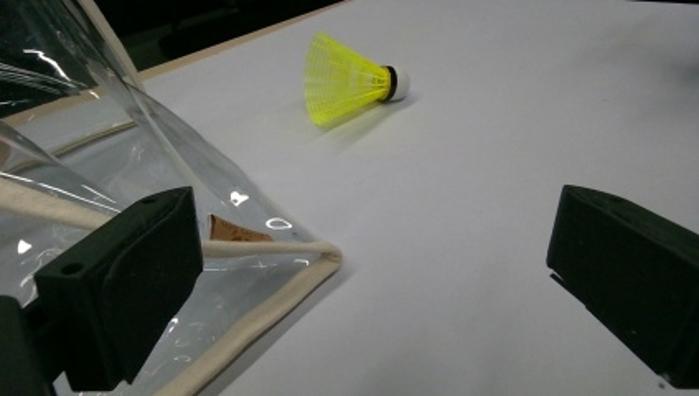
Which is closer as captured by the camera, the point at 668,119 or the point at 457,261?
the point at 457,261

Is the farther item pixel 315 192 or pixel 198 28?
pixel 198 28

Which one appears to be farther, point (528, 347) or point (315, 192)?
point (315, 192)

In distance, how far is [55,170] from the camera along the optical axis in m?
0.24

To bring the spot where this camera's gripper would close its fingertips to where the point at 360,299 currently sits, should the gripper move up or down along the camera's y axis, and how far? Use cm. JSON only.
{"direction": "down", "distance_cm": 4.2}

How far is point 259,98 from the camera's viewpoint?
0.32 m

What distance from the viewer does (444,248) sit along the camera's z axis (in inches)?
6.89

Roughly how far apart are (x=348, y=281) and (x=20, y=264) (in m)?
0.18

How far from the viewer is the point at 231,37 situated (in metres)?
1.14

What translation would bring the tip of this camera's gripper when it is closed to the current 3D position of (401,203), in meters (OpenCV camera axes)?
(0.019, 0.001, 0.089)

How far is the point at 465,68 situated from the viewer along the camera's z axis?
1.086 feet

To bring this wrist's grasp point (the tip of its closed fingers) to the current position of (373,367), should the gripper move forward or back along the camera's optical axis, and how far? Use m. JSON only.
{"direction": "forward", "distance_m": 0.022}

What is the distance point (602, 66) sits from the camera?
0.31m

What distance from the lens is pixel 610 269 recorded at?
0.218 ft

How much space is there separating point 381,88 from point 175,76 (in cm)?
22.9

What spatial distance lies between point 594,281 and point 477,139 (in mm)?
185

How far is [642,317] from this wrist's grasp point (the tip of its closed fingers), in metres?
0.07

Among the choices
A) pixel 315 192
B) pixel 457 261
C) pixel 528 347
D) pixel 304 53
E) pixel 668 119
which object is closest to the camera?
pixel 528 347

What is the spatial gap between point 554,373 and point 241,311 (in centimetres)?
12.4

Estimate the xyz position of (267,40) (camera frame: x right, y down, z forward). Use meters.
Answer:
(-0.100, -0.192, 0.434)

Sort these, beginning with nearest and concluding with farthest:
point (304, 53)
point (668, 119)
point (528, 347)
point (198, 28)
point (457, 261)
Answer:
point (528, 347) → point (457, 261) → point (668, 119) → point (304, 53) → point (198, 28)

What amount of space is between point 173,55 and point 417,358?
1.23 metres

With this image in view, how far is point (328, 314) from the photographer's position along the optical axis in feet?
0.50

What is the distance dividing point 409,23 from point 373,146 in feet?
0.89

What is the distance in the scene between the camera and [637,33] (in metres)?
0.36

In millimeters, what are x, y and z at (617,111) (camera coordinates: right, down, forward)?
(194, -63, 257)

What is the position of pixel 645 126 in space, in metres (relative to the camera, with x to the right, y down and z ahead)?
(0.200, -0.049, 0.240)
